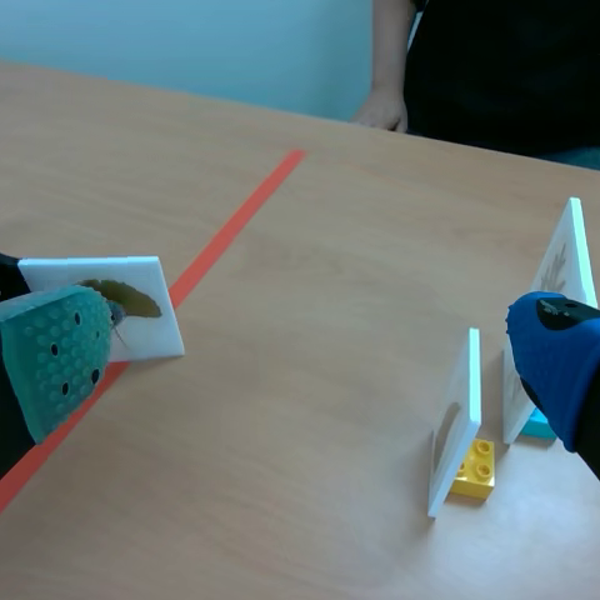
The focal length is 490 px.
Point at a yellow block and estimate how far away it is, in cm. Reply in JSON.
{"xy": [474, 480], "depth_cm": 30.9}
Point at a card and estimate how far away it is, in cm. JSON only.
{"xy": [565, 269], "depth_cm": 27.7}
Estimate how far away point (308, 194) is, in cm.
55.9
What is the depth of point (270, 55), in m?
1.08
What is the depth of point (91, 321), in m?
0.11
